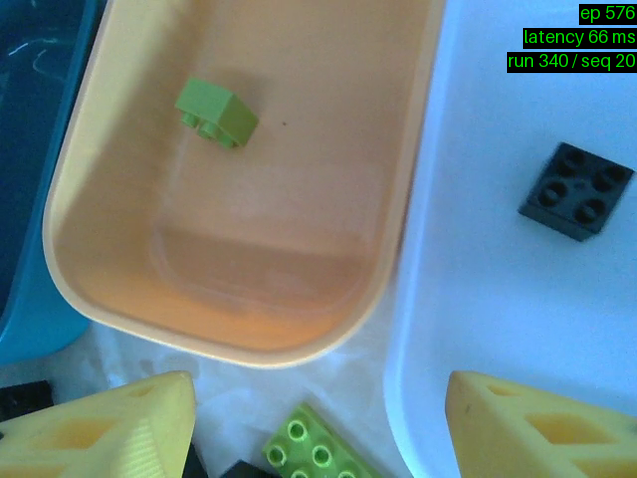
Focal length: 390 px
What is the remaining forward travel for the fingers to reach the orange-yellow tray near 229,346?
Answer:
4.8 cm
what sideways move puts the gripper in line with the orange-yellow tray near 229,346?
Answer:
3.4 cm left
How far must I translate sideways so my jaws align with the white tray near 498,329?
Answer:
8.4 cm right
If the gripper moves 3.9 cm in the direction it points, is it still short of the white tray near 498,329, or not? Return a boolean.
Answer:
true
